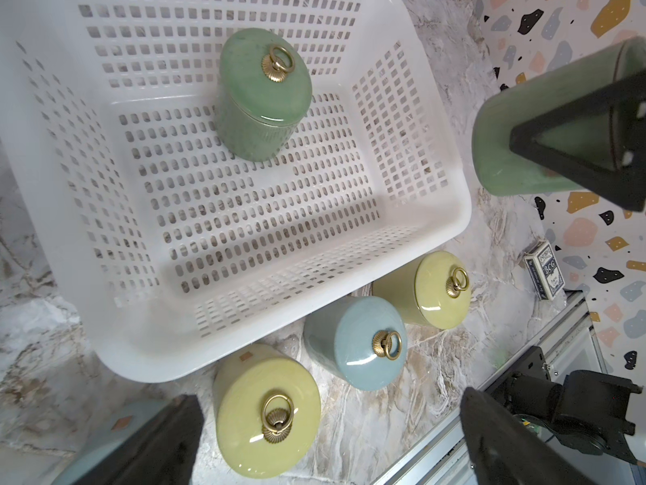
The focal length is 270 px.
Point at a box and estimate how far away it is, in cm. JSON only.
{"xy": [544, 270], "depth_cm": 50.0}
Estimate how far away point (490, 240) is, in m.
0.475
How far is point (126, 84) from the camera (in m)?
0.246
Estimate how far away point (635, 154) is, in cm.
13.8
